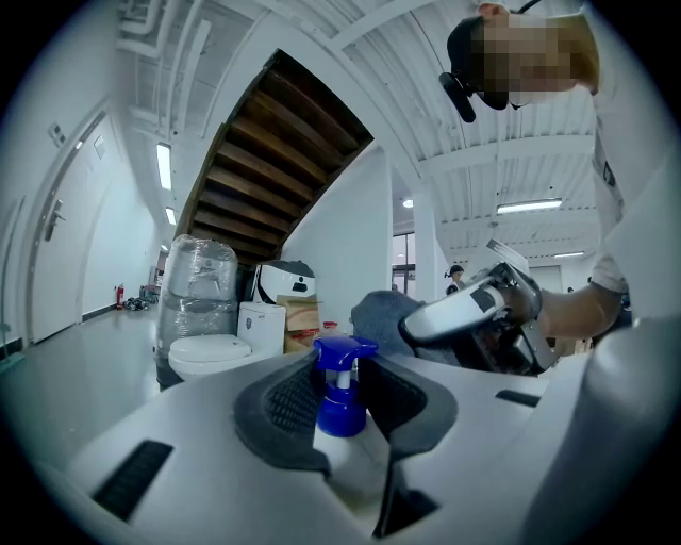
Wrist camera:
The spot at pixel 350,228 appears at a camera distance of 1.6 metres.
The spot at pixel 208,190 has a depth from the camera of 1.3 metres.
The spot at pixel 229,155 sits 1.1 metres from the camera.
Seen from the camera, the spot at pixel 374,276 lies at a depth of 1.3 metres.
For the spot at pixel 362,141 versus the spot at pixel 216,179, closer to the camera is the spot at pixel 216,179.
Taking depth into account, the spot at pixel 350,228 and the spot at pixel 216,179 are 1.4 metres apart.
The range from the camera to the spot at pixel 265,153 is 1.3 metres.
